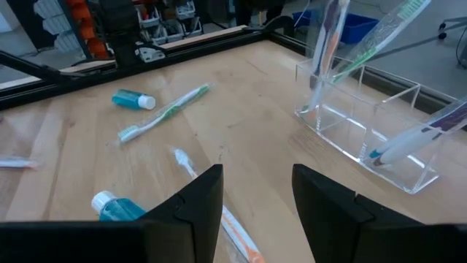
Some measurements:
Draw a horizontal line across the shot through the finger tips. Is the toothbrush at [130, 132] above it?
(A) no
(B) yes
B
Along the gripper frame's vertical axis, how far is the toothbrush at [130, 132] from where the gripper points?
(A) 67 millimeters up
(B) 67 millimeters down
B
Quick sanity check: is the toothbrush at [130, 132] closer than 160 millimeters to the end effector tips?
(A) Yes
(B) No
B
